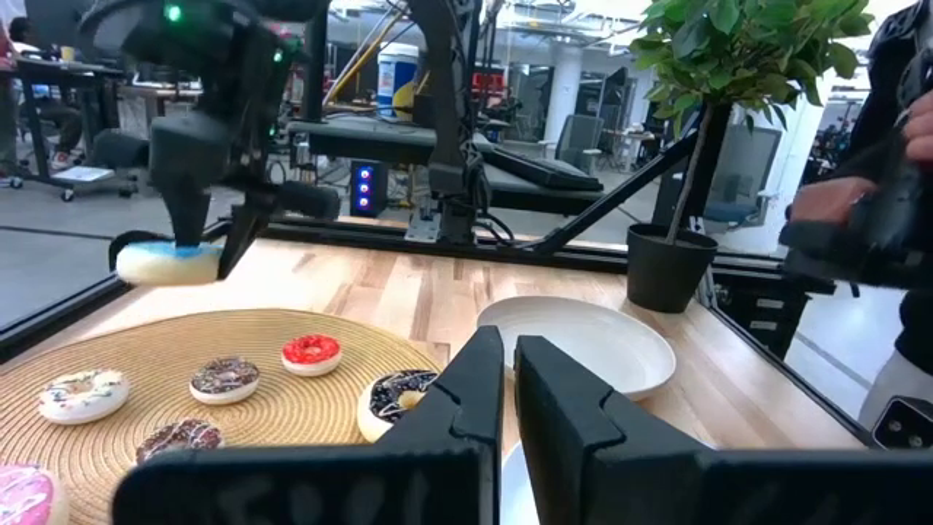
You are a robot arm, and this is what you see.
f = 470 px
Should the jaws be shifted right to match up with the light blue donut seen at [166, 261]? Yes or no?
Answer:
No
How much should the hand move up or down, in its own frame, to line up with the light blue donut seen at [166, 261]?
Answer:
74 millimeters down
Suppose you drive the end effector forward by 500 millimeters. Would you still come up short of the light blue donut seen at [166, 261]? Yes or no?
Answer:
No
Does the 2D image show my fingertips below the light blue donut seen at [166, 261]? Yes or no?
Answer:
Yes
